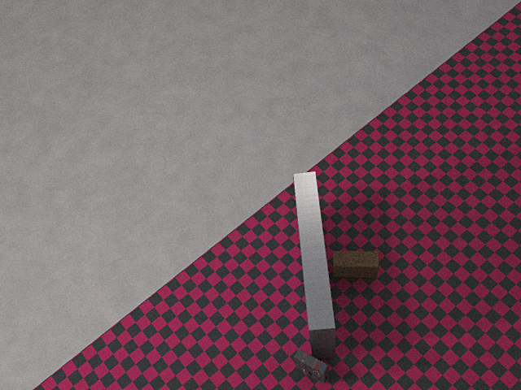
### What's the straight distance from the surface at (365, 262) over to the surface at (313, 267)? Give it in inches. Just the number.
4.8

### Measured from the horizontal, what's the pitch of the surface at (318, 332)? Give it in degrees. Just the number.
89

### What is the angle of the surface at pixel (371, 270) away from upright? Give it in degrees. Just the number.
2

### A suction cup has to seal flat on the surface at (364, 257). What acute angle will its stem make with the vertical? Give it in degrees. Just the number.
0

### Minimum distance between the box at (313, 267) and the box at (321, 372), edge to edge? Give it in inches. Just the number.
0.3

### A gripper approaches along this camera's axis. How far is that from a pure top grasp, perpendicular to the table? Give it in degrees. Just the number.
30

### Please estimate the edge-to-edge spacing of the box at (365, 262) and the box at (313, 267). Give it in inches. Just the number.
0.4

